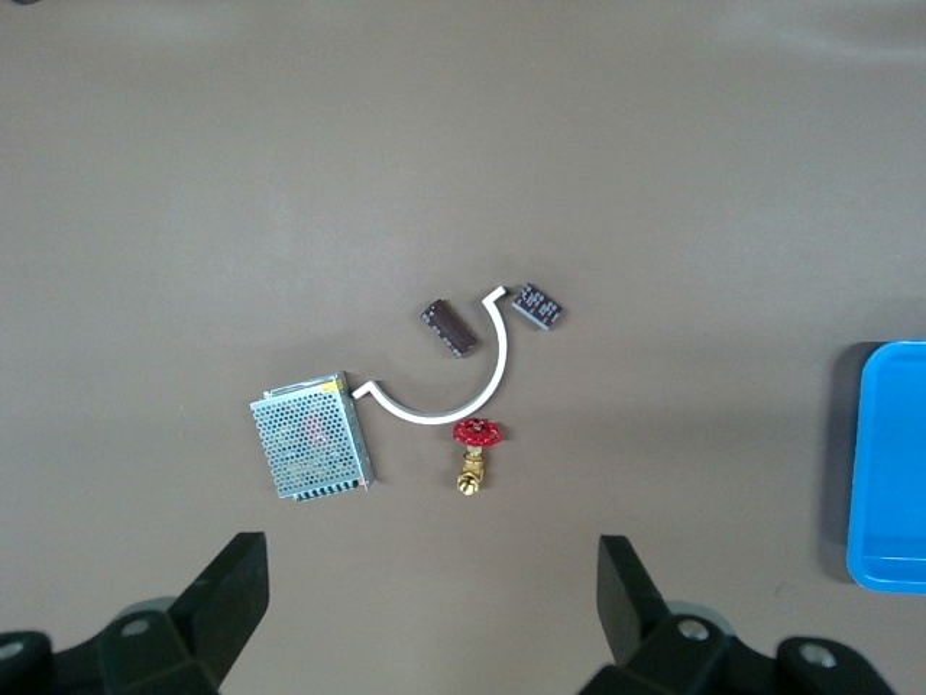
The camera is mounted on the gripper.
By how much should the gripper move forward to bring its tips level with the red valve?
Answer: 0.419 m
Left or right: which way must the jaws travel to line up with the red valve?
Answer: right
